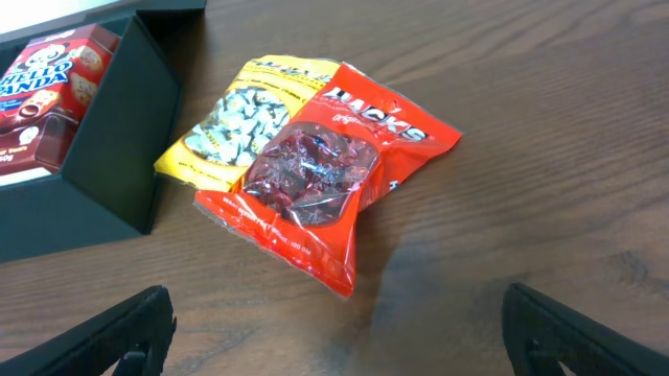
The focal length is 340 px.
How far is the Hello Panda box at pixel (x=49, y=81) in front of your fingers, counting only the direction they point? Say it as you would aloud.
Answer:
Sixteen centimetres.
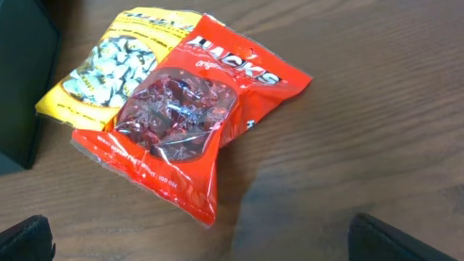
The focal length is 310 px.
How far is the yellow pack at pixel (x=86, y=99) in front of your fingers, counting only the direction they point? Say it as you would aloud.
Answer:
Seventeen centimetres.
